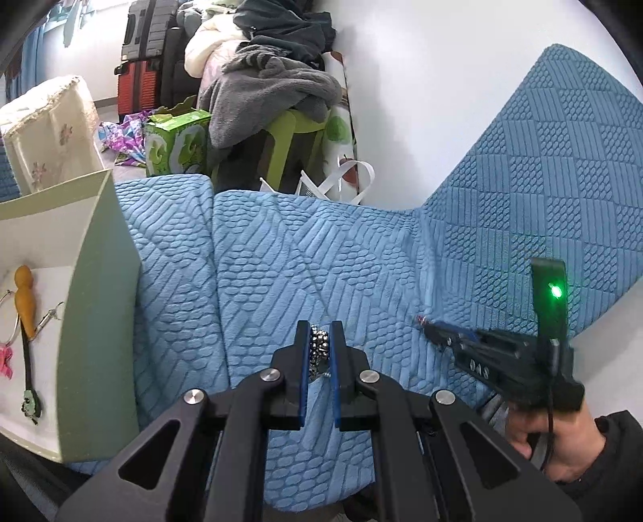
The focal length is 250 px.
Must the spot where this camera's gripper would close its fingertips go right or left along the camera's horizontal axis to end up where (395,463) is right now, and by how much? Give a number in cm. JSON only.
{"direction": "right", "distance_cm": 1.7}

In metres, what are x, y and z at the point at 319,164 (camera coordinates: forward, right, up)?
(0.717, 0.004, 0.309)

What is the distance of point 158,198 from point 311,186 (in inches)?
15.76

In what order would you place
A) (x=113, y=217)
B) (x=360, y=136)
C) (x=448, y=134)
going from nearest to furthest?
(x=113, y=217), (x=448, y=134), (x=360, y=136)

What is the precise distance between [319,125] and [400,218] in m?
0.382

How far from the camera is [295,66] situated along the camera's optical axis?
18.46 inches

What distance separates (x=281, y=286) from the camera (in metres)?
0.243

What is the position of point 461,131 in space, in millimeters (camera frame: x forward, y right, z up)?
(396, 299, 279)

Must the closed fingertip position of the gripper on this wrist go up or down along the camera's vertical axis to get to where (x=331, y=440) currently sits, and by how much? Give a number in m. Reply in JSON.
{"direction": "down", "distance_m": 0.109}

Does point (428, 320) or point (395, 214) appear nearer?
point (428, 320)

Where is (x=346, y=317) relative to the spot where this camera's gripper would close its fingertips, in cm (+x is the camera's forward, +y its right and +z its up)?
(12.0, 2.9, -1.8)

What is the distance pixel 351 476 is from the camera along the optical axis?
14.9cm

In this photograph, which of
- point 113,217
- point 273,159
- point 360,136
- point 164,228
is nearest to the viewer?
point 113,217

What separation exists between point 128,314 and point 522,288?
1.523 feet

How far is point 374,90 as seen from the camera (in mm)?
591

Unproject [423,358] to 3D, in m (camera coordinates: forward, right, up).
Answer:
(0.253, 0.121, -0.107)

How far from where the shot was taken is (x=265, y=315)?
218 millimetres

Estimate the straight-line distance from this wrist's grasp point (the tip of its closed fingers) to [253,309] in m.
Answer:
0.105

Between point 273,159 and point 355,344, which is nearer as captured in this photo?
point 355,344

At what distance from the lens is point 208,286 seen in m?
0.210

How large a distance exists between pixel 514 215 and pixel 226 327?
1.318 ft

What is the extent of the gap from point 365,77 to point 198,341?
0.829 metres

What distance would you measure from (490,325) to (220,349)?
1.210 feet

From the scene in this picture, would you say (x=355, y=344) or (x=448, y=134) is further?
(x=448, y=134)

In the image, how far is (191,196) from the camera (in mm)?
263

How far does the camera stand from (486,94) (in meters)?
0.316

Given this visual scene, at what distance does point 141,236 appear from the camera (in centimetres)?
21.7
